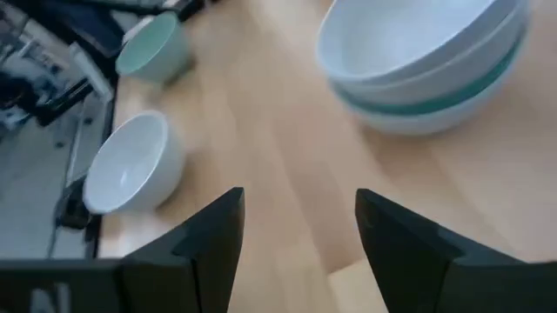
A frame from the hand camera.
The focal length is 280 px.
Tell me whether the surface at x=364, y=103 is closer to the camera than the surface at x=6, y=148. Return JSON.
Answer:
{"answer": true}
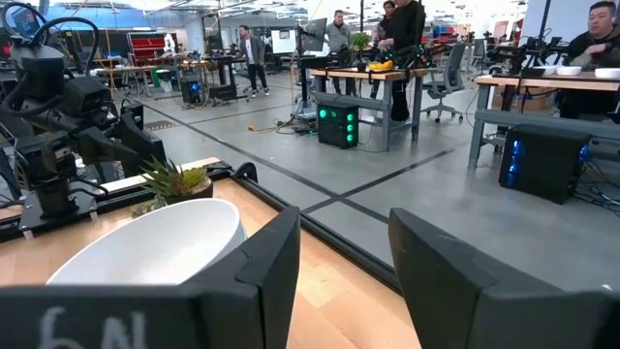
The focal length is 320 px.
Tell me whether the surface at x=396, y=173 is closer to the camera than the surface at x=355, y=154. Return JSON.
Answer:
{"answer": true}
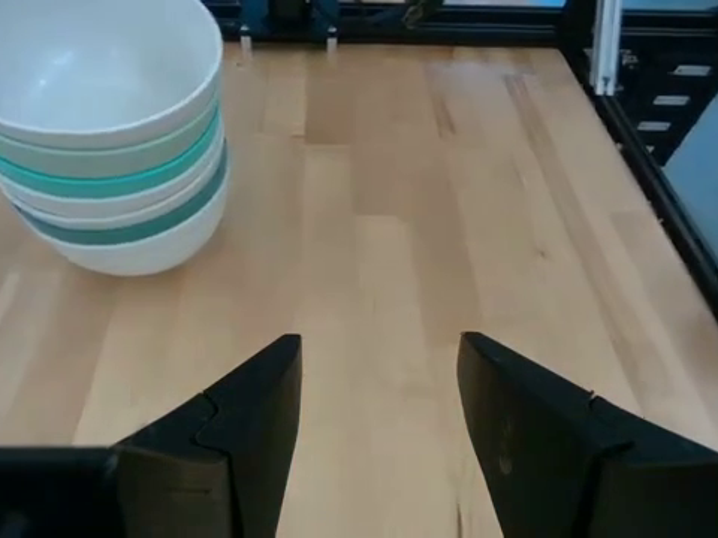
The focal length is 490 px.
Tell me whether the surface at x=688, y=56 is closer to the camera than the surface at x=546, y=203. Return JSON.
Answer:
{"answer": false}
